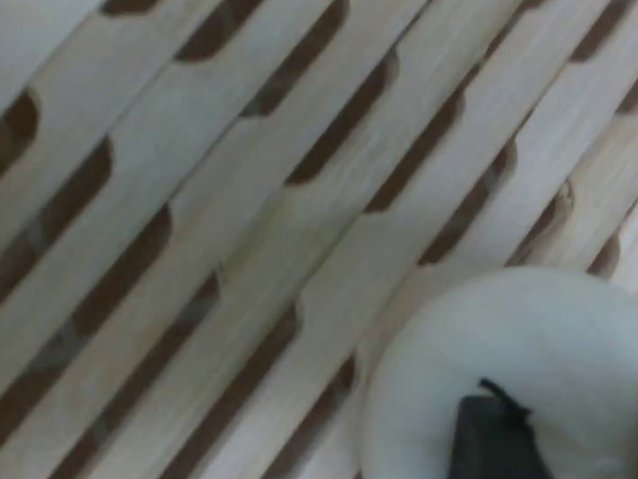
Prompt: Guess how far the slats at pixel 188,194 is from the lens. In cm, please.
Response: 13.4 centimetres

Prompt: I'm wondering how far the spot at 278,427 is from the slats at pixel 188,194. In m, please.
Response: 0.042 metres

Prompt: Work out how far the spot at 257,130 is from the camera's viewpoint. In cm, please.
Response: 13.8 centimetres

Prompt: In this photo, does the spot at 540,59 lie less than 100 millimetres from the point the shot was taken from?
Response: no

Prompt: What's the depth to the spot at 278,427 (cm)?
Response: 13.6 centimetres

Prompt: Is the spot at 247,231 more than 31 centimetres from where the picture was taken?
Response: no

